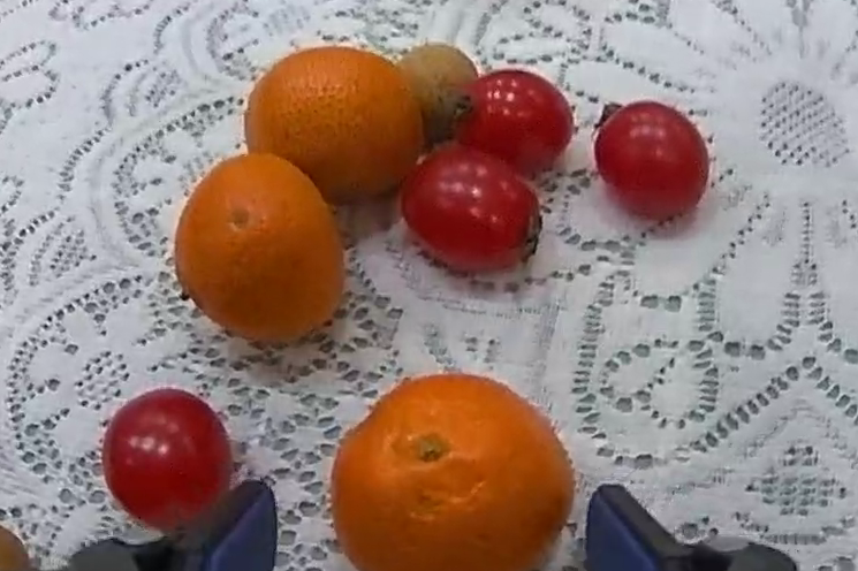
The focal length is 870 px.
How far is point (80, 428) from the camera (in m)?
0.209
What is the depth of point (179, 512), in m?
0.177
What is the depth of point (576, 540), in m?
0.178
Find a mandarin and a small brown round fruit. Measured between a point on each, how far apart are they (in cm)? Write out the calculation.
Mandarin: pixel (454, 480), depth ≈ 15.0 cm
Small brown round fruit: pixel (441, 75), depth ≈ 23.4 cm
Difference in the image plane ≈ 9.4 cm
Depth difference = 23.4 − 15.0 = 8.4 cm
Total distance = √(difference in the image plane² + depth difference²) = √(9.4² + 8.4²) = 12.6 cm
